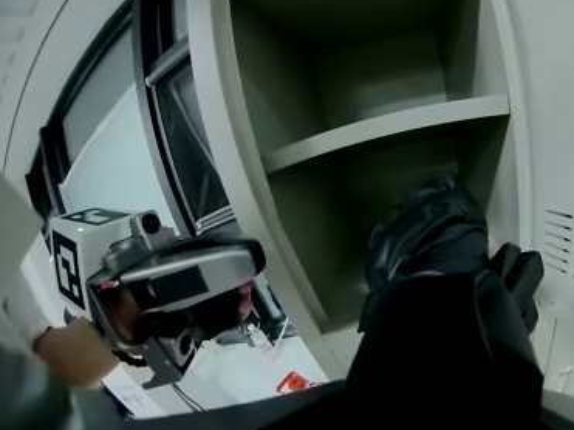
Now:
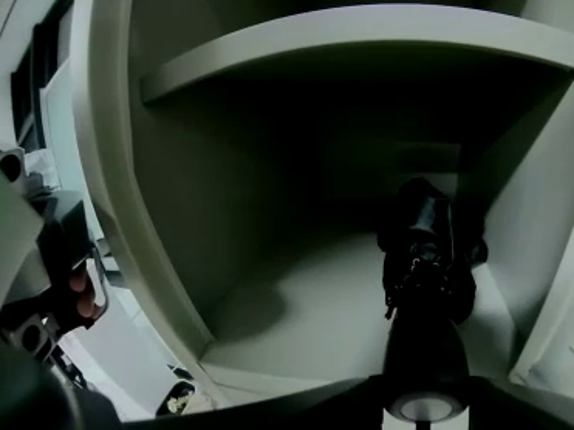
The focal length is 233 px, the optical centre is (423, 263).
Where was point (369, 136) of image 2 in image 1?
[387, 172]
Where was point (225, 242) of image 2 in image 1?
[320, 260]
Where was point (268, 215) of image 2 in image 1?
[336, 242]
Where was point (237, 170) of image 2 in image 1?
[316, 213]
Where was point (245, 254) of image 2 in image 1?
[330, 269]
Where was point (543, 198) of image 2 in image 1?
[513, 188]
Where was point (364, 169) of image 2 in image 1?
[389, 197]
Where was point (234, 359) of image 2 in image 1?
[350, 324]
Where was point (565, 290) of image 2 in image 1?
[526, 228]
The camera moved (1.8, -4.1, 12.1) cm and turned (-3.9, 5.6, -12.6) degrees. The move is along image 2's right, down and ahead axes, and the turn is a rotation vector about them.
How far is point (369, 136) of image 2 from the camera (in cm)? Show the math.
Same point in image 1: (387, 172)
Lens distortion: too large to triangulate
Depth ≈ 41.8 cm
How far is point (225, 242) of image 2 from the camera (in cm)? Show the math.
Same point in image 1: (320, 260)
Lens distortion: too large to triangulate
Depth ≈ 18.8 cm
